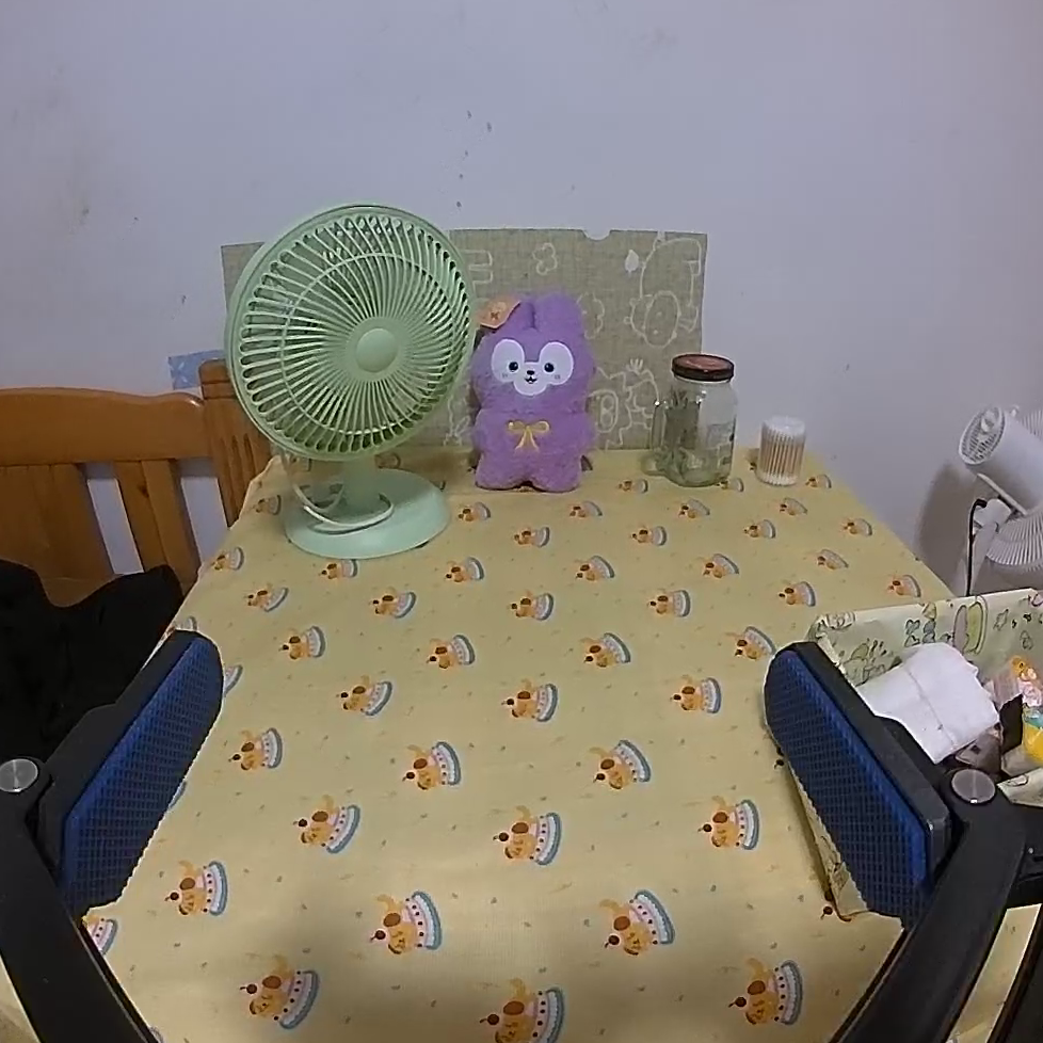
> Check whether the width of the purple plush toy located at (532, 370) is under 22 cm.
yes
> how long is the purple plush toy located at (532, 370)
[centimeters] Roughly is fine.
22
